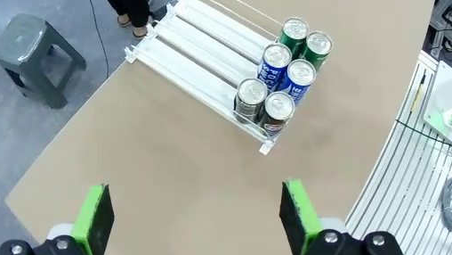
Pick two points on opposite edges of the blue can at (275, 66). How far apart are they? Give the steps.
True span ≈ 4.5 cm
Edge pixels: (262, 61), (285, 71)
Span in pixels = sqrt((285 - 262)^2 + (71 - 61)^2) = 25 px
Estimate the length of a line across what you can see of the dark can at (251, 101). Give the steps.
True span ≈ 5.2 cm
Edge pixels: (236, 96), (263, 105)
Span in pixels = sqrt((263 - 236)^2 + (105 - 96)^2) = 28 px
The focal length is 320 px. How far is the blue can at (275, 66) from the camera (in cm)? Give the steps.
Depth = focal length * true span / span in pixels = 320 * 4.5 / 25 = 57.6 cm
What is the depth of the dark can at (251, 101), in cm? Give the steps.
Depth = focal length * true span / span in pixels = 320 * 5.2 / 28 = 59.4 cm
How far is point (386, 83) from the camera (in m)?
0.685
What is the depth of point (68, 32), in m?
1.858
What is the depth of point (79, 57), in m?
1.671
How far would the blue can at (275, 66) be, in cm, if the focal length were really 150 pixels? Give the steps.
Depth = focal length * true span / span in pixels = 150 * 4.5 / 25 = 27.0 cm
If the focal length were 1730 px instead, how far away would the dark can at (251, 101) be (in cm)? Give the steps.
Depth = focal length * true span / span in pixels = 1730 * 5.2 / 28 = 321.3 cm
